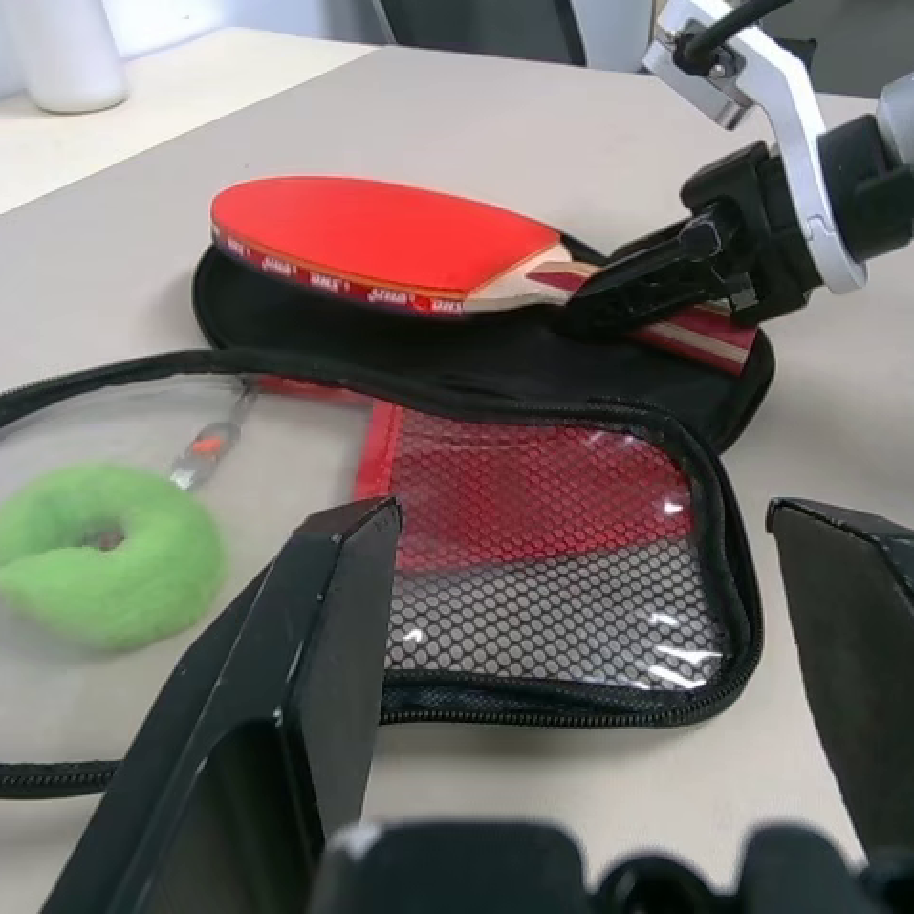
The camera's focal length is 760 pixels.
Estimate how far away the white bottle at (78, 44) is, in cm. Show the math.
Real size ≈ 7.0 cm
Opposite edges: (20, 62), (112, 34)
Apparent size = sqrt((112 - 20)^2 + (62 - 34)^2) = 96 px
Distance = focal length * real size / apparent size = 760 * 7.0 / 96 = 55.4 cm
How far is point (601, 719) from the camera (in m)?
0.184
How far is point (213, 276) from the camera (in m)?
0.349
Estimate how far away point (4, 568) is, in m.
0.206
